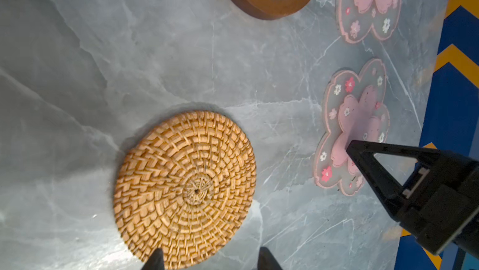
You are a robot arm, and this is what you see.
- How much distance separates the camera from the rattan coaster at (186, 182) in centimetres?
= 14.3
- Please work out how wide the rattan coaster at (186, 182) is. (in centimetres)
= 10.5
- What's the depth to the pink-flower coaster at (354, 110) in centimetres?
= 23.9
